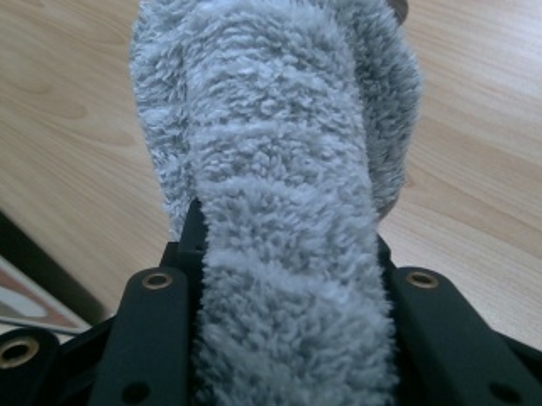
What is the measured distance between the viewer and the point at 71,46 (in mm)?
277

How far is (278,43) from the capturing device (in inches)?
2.97

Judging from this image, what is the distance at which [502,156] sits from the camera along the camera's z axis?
20.7 centimetres

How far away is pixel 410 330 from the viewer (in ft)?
0.216

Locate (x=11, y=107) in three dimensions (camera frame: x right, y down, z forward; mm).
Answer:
(-199, -74, 264)

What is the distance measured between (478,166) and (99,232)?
0.220 meters

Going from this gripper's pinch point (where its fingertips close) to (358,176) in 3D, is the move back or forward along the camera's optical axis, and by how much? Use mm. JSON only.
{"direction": "back", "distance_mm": 37}

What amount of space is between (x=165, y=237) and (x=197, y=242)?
0.140 metres

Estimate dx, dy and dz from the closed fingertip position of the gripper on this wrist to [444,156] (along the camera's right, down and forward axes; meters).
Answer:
(0.096, -0.032, 0.098)

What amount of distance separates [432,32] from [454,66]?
2.9 cm

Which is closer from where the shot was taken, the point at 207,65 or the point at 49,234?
the point at 207,65

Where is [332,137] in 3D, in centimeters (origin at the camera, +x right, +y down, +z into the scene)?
(1.2, -1.3, 7.5)

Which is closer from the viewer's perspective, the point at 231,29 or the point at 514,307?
the point at 231,29

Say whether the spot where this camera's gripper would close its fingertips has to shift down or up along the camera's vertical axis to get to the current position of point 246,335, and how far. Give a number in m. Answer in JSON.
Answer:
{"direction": "down", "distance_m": 0.018}

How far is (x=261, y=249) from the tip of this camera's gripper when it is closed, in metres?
0.042

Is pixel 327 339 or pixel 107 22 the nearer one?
pixel 327 339

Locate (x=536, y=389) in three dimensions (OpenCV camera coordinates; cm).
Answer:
(3.4, 2.4, 5.1)

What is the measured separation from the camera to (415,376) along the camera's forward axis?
66mm

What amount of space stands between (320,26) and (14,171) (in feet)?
0.833

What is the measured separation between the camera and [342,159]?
7.5cm

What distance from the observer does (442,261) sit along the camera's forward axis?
0.192 metres

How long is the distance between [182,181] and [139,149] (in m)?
0.154

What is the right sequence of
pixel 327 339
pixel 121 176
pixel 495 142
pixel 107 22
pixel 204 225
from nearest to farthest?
pixel 327 339 < pixel 204 225 < pixel 495 142 < pixel 121 176 < pixel 107 22

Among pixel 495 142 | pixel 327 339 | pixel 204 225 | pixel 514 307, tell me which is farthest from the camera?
pixel 495 142

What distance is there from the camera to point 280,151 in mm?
73

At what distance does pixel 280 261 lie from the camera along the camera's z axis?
70 mm

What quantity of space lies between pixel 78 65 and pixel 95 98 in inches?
1.55
